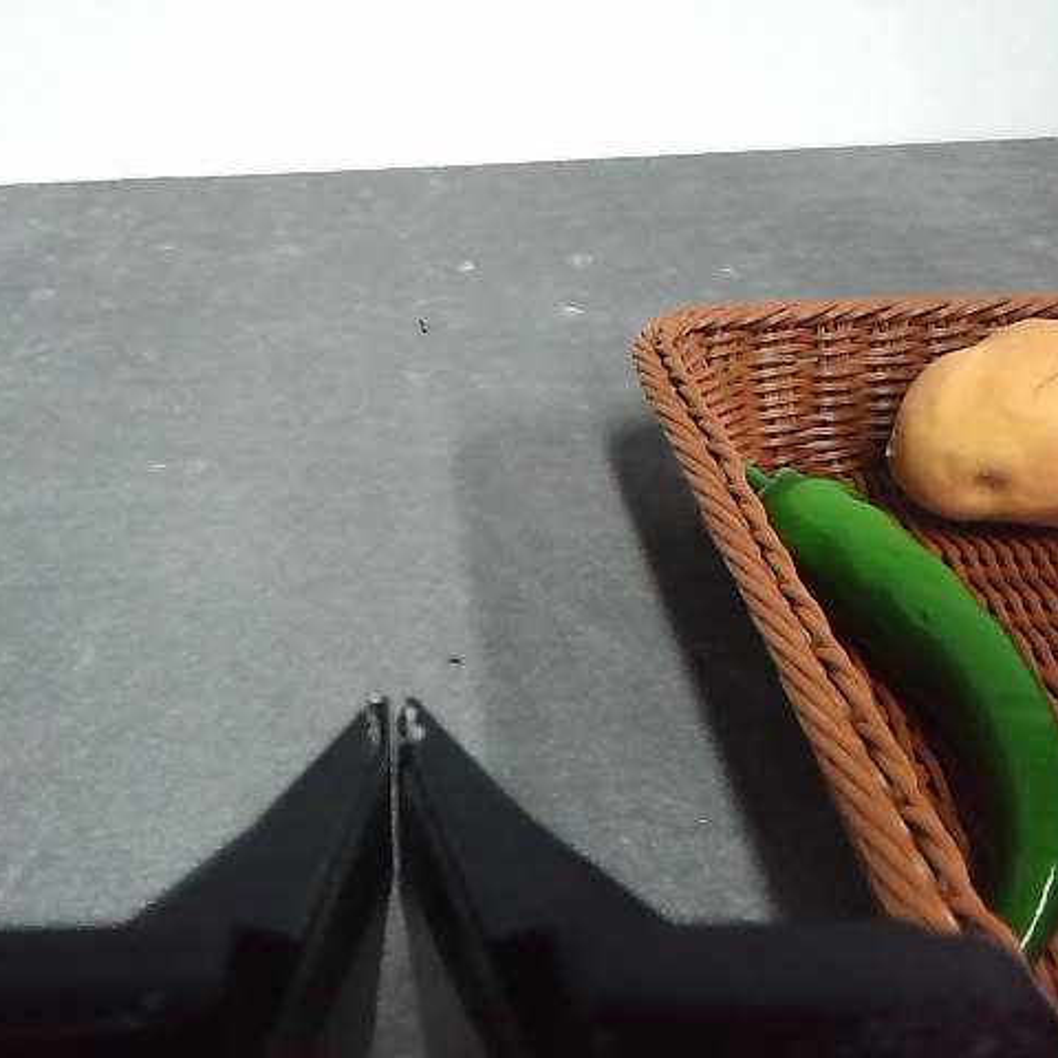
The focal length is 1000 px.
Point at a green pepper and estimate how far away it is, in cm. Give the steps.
Location: (929, 664)
Edges: (909, 705), (1014, 644)
Size in the image = sqrt((1014 - 909)^2 + (705 - 644)^2) = 121 px
Actual size ≈ 3.0 cm
Distance = focal length * actual size / size in the image = 1000 * 3.0 / 121 = 24.8 cm
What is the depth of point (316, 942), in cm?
7.8
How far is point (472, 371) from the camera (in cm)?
46.7
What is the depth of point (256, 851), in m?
0.090
